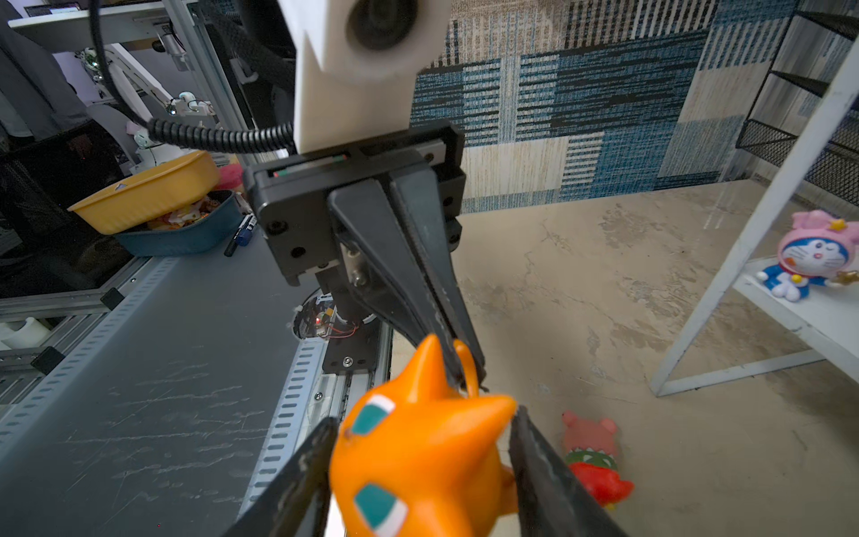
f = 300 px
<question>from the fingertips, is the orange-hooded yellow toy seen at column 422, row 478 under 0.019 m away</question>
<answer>nope</answer>
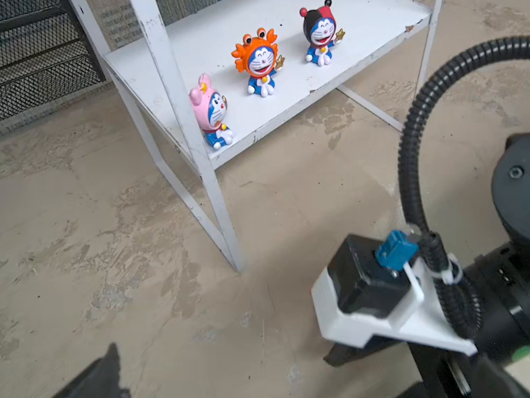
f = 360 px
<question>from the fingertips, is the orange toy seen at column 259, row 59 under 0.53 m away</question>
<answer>yep</answer>
